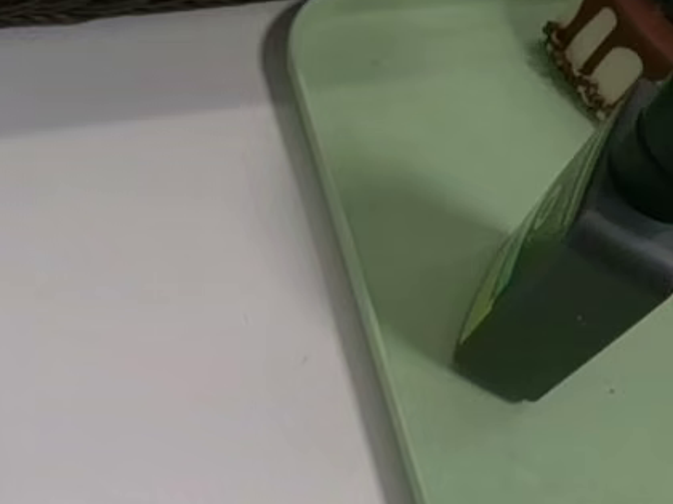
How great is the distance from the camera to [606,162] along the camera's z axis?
0.295 meters

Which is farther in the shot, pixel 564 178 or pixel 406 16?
pixel 406 16

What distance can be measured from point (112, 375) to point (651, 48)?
23.3 cm

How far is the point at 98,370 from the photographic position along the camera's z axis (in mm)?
340

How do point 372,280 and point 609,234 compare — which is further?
point 372,280

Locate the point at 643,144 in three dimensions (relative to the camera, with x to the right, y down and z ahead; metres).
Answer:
(0.079, -0.027, 0.280)

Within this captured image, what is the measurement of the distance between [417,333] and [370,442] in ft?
0.146

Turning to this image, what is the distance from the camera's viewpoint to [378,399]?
36.0 cm

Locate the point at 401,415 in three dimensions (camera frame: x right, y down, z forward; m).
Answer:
(0.021, 0.055, 0.346)

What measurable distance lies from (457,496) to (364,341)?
0.207 ft

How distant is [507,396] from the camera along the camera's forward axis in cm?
36.5

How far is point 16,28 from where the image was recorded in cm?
39.5

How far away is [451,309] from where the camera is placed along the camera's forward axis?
1.248ft

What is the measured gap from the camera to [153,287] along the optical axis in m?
0.359

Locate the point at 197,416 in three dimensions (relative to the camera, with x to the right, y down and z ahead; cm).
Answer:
(-4.7, 5.5, 34.1)

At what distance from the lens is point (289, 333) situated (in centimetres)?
36.3

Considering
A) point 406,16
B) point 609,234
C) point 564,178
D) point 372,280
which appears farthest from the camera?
point 406,16

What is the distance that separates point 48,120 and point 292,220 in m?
0.097

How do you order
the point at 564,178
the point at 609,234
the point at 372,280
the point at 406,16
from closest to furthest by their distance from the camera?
the point at 609,234, the point at 564,178, the point at 372,280, the point at 406,16

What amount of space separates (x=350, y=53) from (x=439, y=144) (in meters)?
0.052

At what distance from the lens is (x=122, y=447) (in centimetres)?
33.0

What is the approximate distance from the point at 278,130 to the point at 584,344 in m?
0.147
